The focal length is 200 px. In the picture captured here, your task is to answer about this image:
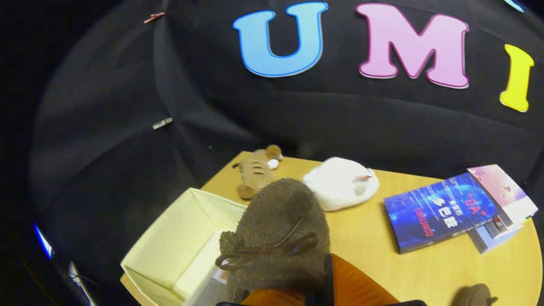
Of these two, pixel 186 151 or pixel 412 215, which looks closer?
pixel 412 215

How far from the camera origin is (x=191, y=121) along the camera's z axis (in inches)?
36.46

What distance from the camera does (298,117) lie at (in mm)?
698

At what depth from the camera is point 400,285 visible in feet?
0.786

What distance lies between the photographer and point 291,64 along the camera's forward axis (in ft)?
1.963

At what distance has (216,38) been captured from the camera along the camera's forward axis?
654 millimetres

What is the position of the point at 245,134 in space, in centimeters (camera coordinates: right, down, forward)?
(-11.9, -9.3, 88.3)

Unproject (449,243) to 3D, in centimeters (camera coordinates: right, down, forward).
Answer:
(38.7, 22.9, 27.3)

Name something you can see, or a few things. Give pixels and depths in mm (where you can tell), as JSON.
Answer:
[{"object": "white plush toy", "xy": [341, 182], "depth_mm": 429}, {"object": "brown fuzzy shoe", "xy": [278, 234]}, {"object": "blue book", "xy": [441, 211], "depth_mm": 302}, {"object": "wooden table", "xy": [416, 265], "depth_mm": 264}, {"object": "small brown plush animal", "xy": [257, 170], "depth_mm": 619}, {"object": "open cream storage box", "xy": [171, 252], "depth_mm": 379}]

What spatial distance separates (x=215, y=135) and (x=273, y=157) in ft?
1.249

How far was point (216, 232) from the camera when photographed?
0.498 m

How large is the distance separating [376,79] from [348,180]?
14.29 inches

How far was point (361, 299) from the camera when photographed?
2.50 inches

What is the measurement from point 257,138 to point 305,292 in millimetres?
796

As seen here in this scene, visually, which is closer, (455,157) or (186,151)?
(455,157)

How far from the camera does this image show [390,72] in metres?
0.473

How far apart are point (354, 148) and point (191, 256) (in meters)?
0.642

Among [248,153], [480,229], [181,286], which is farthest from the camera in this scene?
[248,153]
